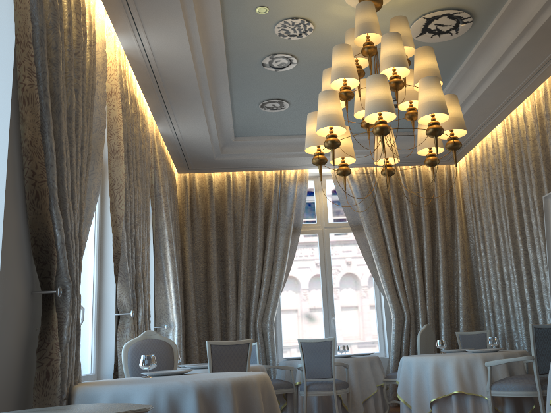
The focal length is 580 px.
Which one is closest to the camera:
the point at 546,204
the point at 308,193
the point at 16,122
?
the point at 16,122

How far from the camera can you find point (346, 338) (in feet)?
53.7

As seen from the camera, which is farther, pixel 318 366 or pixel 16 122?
pixel 318 366

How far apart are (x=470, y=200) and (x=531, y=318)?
105 inches

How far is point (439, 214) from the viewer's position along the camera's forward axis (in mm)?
10161

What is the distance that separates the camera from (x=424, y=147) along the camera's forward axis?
552 centimetres

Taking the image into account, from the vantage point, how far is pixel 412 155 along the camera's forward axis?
9797 mm

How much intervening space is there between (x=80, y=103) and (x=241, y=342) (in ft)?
8.77

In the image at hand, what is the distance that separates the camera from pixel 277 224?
33.7ft

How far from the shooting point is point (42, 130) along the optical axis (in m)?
3.83

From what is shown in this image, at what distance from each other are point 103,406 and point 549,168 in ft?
21.1

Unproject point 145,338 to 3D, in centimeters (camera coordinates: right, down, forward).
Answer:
(-119, 121, 538)

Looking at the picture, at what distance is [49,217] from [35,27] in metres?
1.23

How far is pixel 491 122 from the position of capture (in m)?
8.47

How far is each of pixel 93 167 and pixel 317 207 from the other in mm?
6026

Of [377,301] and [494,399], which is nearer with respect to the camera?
[494,399]

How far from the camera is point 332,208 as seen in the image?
17.3 metres

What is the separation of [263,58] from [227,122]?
1.87m

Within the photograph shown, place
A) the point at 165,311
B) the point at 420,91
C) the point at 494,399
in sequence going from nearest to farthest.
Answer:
the point at 420,91, the point at 494,399, the point at 165,311

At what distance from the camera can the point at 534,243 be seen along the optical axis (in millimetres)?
7908

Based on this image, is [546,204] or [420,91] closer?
[420,91]

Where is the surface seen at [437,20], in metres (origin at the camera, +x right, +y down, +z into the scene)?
(1.73, -1.97, 6.17)

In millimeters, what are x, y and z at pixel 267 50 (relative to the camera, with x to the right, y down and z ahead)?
(-93, -1785, 6687)
